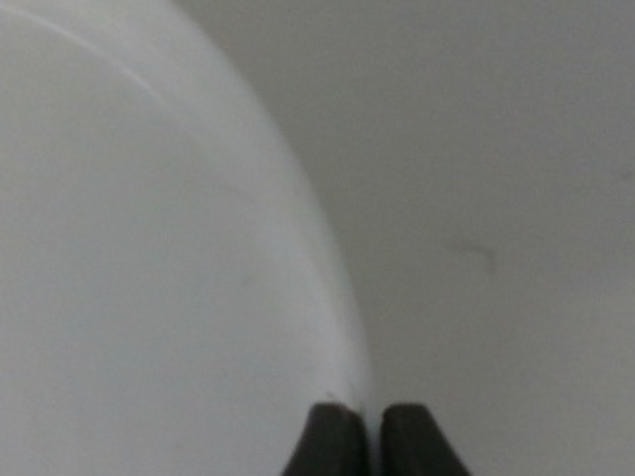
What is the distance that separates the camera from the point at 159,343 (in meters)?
0.145

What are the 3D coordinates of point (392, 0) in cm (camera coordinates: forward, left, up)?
(15.3, -1.3, 4.1)

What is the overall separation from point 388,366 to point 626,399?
40 millimetres

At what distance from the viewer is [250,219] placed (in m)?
0.147

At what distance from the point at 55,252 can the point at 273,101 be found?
0.149ft

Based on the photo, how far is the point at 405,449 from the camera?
10.3 centimetres

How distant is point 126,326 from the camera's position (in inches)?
5.73

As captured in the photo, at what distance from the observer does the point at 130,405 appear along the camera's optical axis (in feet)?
0.477

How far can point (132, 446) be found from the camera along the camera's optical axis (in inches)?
5.73

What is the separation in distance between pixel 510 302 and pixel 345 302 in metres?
0.028

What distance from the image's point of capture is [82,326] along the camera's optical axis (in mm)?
146

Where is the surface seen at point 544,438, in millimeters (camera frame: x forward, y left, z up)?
(149, -39, -34)

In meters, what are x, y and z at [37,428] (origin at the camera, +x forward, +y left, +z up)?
(0.146, 0.047, -0.032)

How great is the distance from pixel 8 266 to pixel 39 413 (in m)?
0.025

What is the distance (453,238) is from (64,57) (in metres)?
0.073

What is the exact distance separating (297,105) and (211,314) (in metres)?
0.039

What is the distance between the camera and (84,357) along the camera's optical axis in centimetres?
14.6

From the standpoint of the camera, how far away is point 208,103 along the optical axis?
0.150 metres
